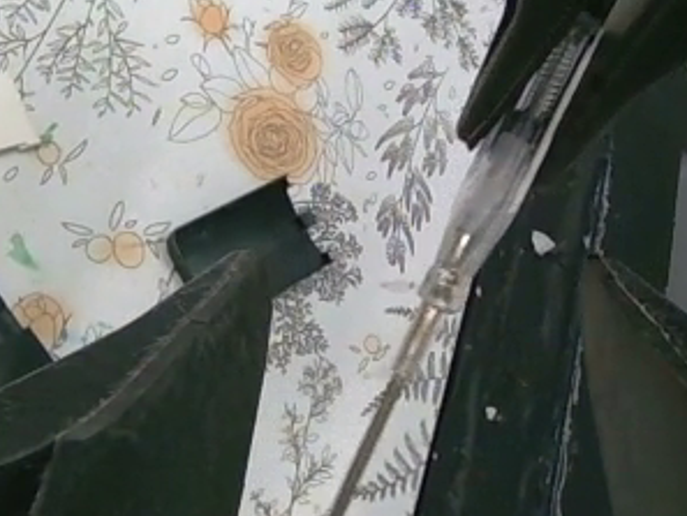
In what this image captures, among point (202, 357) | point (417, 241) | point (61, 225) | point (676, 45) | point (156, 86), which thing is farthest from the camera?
point (417, 241)

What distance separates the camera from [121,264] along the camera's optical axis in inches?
12.47

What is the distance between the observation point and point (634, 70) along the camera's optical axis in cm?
15.7

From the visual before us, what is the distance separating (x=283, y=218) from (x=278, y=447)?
0.276ft

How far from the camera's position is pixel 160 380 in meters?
0.10

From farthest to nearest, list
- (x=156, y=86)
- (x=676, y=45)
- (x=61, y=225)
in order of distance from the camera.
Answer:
(x=156, y=86)
(x=61, y=225)
(x=676, y=45)

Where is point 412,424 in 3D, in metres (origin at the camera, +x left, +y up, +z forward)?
(-0.028, -0.065, 0.362)

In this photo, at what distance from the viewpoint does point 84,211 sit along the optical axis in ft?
1.03

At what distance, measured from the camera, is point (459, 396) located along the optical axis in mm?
383

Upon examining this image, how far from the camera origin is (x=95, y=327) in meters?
0.31

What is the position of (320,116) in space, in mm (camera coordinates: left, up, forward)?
(9, 59, 379)

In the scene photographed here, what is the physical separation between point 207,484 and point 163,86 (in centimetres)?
24.9

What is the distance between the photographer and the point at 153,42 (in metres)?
0.34

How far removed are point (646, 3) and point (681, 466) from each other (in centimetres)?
8.6

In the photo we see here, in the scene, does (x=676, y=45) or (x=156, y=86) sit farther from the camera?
(x=156, y=86)

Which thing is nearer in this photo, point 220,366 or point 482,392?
point 220,366

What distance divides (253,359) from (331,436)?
0.680 feet

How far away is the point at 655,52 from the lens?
0.15 m

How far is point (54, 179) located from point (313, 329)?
108 millimetres

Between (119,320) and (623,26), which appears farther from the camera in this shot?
(119,320)

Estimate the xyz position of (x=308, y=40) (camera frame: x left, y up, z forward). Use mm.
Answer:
(15, 93, 386)

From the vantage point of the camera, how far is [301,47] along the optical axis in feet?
1.26

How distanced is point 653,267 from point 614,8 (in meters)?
0.34
